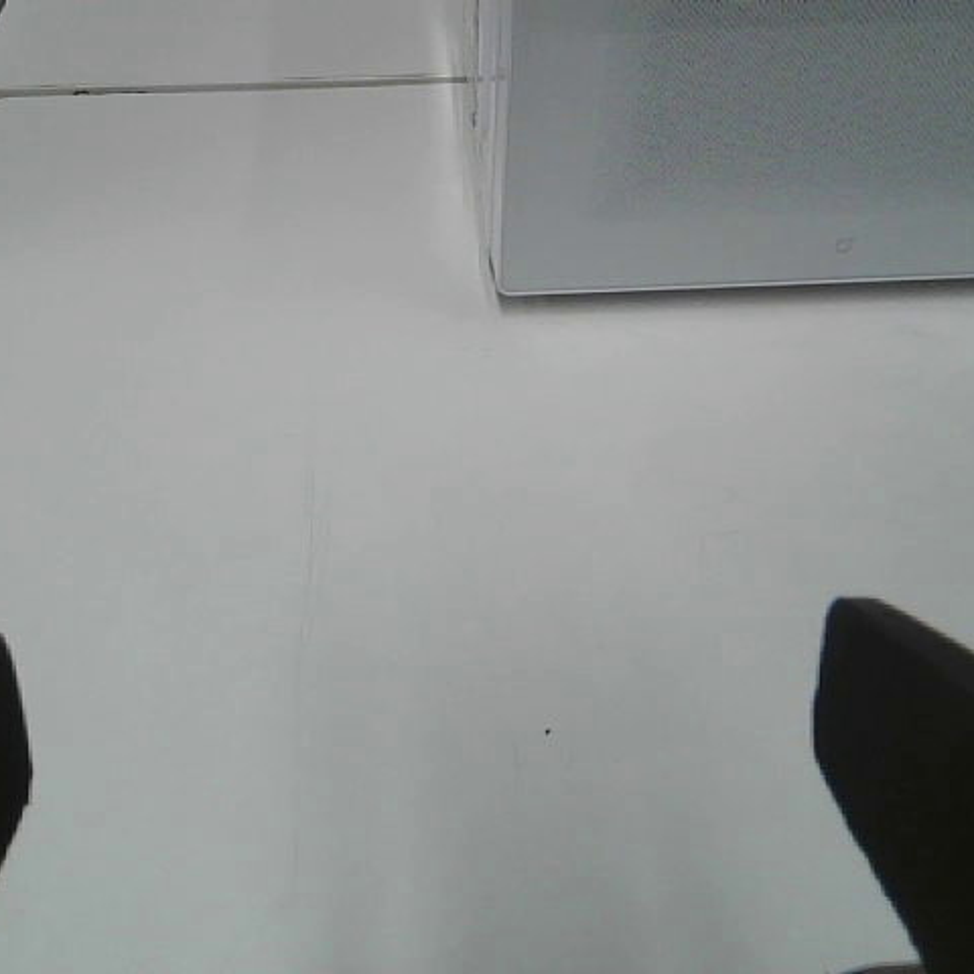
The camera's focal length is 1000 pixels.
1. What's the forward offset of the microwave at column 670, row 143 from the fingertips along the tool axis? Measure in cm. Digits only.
37.8
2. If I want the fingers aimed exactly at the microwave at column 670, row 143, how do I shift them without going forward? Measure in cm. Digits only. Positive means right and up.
[11.8, 3.7]
